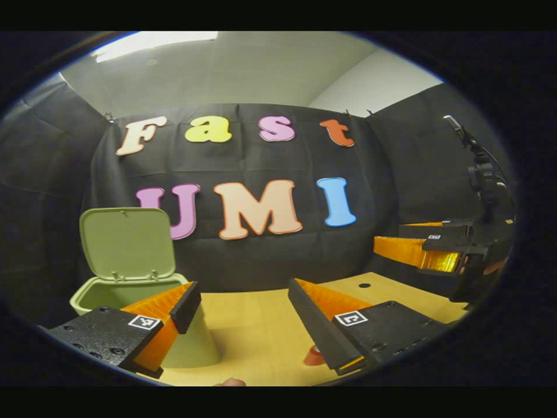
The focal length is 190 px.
Depth estimate for the green desktop bin at 100,296, please. Use millimetres. -> 190 mm
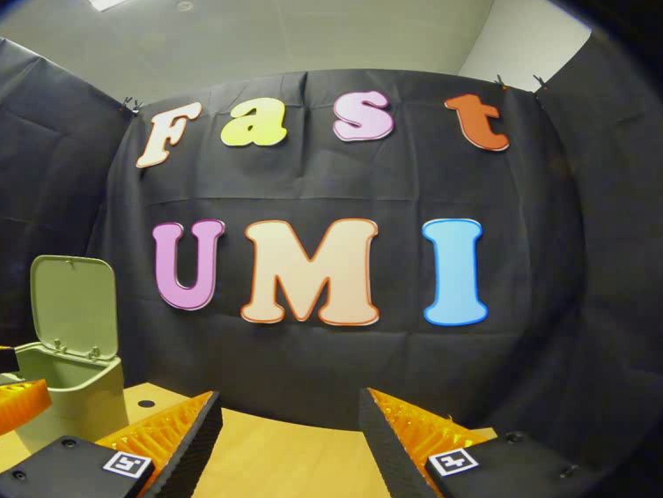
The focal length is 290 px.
Depth estimate for point 119,120, please. Use millimetres. -> 1024 mm
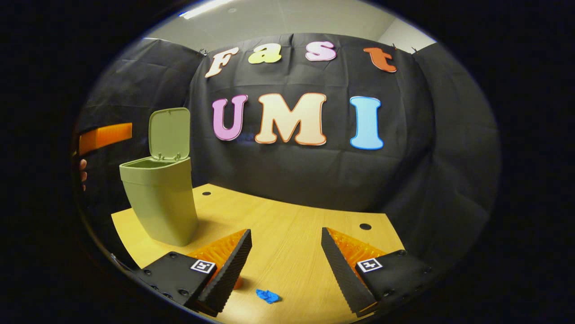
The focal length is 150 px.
Depth estimate for the wooden table at 292,216, please. Use millimetres. -> 614 mm
